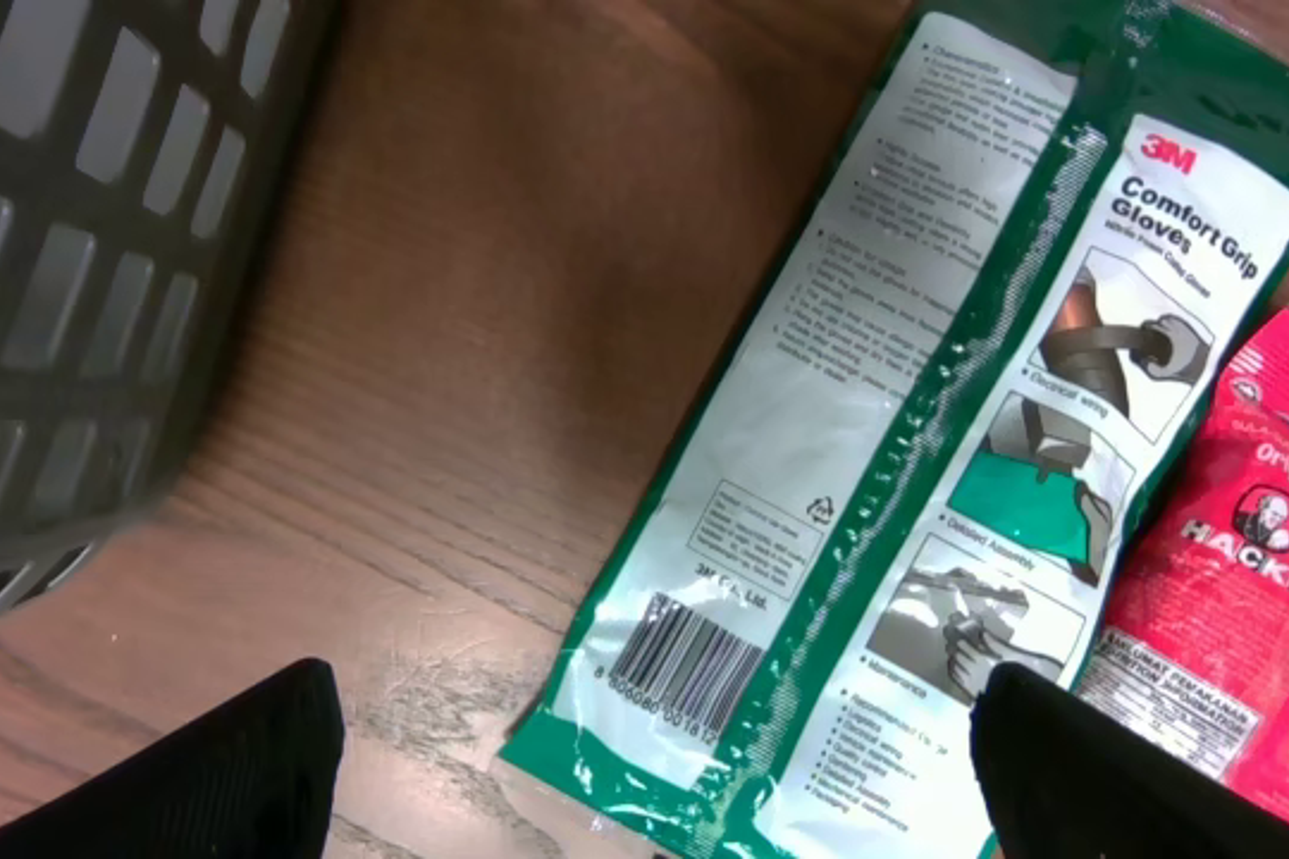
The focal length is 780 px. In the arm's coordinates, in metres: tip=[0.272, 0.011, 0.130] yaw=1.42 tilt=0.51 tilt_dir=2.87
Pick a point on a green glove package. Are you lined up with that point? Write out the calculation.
Green glove package: at (1089, 165)
Going straight down, the gripper lands at: (611, 575)
Error right in the picture ≈ 0.137 m
Error up in the picture ≈ 0.119 m
Picture right, in the arm's axes = (cos(yaw), sin(yaw)) = (cos(1.42), sin(1.42)) = (0.150, 0.989)
Picture up, in the arm's axes = (-sin(yaw), cos(yaw)) = (-0.989, 0.150)
Move = error right × picture right + error up × picture up = 0.137 × (0.150, 0.989) + 0.119 × (-0.989, 0.150) = (-0.097, 0.153) m
Goal = tip + move = (0.272, 0.011) + (-0.097, 0.153) = (0.175, 0.164) m
Distance to move = √((-0.097)² + 0.153²) = 0.181 m
Lined up (within 0.02 m)? 0.181 ≥ 0.02, so no
